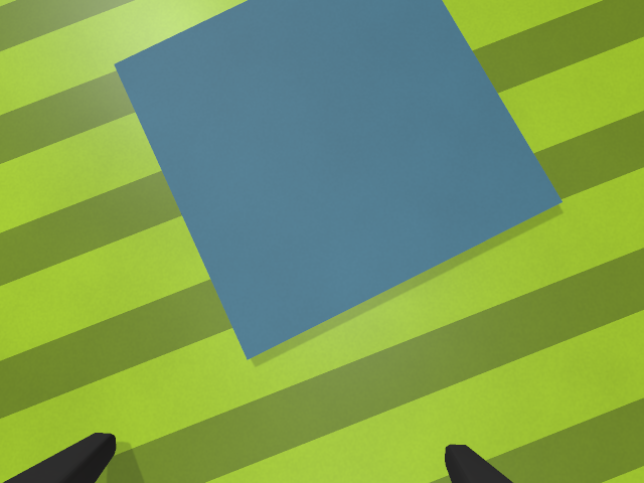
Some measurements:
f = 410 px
What is the depth value of the tile located at (329, 152)? Reply in plain English.
The camera is separated from the tile located at (329, 152) by 4.1 inches.
Is the spot at pixel (569, 35) nearer than 2 inches to the camera or not? (yes/no)
no
How far is the tile located at (329, 152) from the spot at pixel (32, 308)? Reply in plain English.
The spot at pixel (32, 308) lies at a distance from the tile located at (329, 152) of about 3.3 inches.
Estimate how far from the lens the spot at pixel (380, 250) is. Reply in plain English.
The picture puts the spot at pixel (380, 250) at a depth of 3.9 inches.
Check: the spot at pixel (290, 243) nearer than 8.3 inches to camera? (yes/no)
yes
